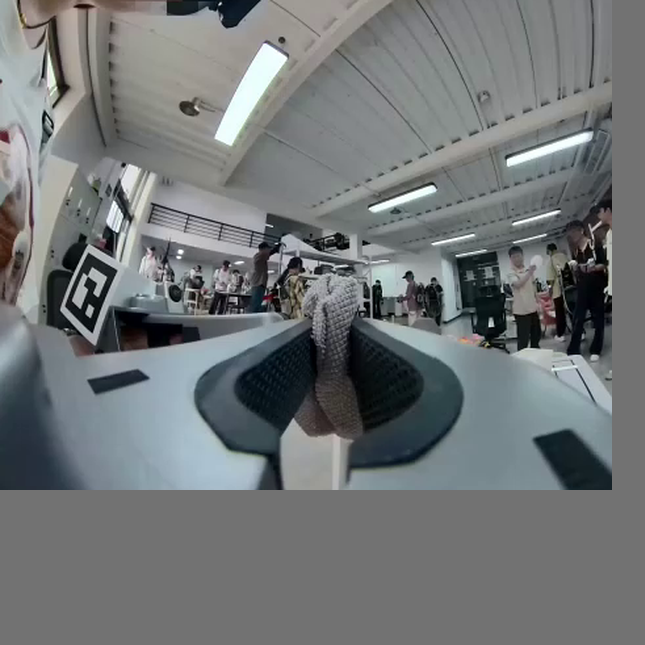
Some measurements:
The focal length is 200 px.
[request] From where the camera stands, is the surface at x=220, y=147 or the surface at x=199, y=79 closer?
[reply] The surface at x=199, y=79.
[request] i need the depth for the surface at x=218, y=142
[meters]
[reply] The surface at x=218, y=142 sits about 2.48 m away.
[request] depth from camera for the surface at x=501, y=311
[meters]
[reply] The depth is 2.16 m.
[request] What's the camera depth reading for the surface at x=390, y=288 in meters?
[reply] 5.46 m from the camera.
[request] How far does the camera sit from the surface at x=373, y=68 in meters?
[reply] Somewhere near 1.29 m.
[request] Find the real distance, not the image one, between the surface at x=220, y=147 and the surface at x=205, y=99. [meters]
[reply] Somewhere around 0.86 m.
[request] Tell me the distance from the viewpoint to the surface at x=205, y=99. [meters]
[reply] Maybe 1.76 m.
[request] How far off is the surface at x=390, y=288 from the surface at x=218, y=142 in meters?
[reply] Estimated: 5.47 m.
